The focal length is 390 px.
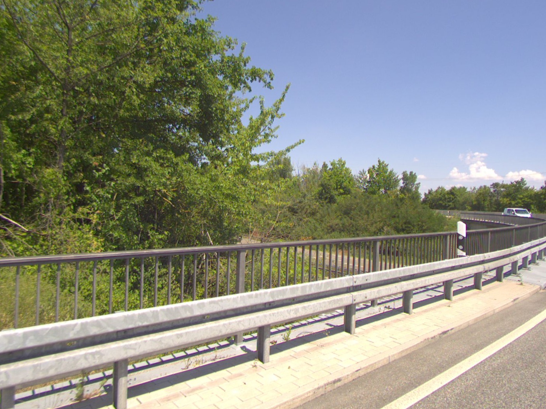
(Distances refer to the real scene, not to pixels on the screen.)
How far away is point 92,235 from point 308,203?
70.6 metres

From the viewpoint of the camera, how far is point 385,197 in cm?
7207

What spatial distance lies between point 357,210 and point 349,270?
30.0 m

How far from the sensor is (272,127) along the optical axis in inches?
546

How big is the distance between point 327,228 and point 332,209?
476cm

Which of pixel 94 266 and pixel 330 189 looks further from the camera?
pixel 330 189

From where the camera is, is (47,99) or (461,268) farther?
(47,99)

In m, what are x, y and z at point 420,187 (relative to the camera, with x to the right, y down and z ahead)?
(26.23, -2.99, 69.97)

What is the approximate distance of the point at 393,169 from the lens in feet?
258

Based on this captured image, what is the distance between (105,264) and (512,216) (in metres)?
48.8

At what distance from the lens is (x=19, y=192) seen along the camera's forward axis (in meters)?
9.34

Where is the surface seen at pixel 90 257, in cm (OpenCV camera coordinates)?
(-343, 96, 719)

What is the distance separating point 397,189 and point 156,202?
69.1m

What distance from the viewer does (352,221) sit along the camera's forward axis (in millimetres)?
69641

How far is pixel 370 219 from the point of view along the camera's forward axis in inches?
2678

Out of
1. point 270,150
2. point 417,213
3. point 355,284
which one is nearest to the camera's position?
point 270,150

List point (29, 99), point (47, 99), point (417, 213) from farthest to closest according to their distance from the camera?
point (417, 213), point (29, 99), point (47, 99)

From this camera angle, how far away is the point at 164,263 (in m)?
9.62

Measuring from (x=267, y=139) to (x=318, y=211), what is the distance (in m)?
60.8

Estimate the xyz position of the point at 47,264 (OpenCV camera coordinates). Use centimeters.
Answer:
(-410, 106, 695)

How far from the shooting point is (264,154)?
1421cm

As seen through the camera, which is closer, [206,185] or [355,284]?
[206,185]

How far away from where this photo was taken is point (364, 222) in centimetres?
6800
